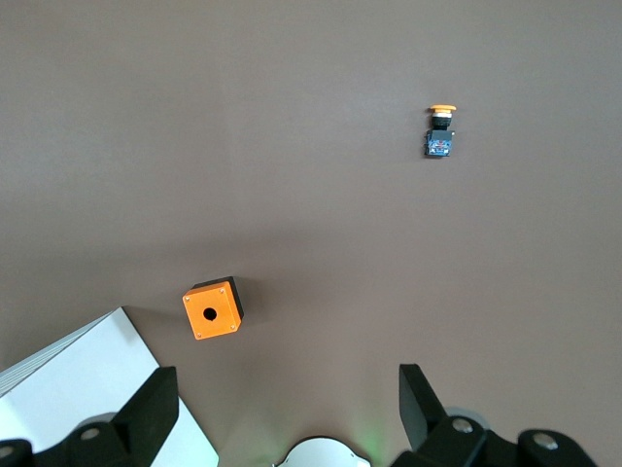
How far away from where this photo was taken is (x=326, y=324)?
2.207 ft

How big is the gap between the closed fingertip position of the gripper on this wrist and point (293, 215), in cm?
48.2

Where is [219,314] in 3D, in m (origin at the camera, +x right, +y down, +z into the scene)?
(-0.151, 0.128, 0.606)

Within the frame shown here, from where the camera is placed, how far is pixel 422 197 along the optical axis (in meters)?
0.627

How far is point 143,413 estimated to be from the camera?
0.389 feet

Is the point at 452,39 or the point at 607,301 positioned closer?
the point at 452,39

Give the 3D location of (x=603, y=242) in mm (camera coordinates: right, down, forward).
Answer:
(496, 13, 636)

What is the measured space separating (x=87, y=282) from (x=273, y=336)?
0.344m

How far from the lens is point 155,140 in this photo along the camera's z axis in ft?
2.023

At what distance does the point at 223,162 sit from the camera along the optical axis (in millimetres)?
622

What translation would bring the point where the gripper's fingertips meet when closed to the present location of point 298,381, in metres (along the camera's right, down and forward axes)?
(-0.016, 0.212, 0.531)

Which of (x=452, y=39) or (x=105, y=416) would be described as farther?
(x=452, y=39)

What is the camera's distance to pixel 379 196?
0.628m

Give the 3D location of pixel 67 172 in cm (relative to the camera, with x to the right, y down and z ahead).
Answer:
(-41.4, -10.5, 62.9)

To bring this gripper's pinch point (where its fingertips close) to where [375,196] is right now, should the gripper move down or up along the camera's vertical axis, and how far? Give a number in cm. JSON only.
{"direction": "up", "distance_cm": 12.5}

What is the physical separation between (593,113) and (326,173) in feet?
1.439

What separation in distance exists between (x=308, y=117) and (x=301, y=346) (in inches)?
15.74

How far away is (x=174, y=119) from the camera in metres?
0.610

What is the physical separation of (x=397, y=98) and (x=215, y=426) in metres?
0.677

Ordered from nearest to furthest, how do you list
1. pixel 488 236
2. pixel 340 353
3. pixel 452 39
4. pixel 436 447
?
1. pixel 436 447
2. pixel 452 39
3. pixel 488 236
4. pixel 340 353

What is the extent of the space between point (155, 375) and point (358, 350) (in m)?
0.582

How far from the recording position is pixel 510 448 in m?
0.102

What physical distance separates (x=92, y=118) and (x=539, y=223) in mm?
765

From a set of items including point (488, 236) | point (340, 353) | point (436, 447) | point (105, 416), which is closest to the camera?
point (436, 447)

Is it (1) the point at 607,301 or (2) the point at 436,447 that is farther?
(1) the point at 607,301

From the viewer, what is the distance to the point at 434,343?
676 mm

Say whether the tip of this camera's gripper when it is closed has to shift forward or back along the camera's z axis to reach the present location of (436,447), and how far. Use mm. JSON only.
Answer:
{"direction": "back", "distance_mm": 68}
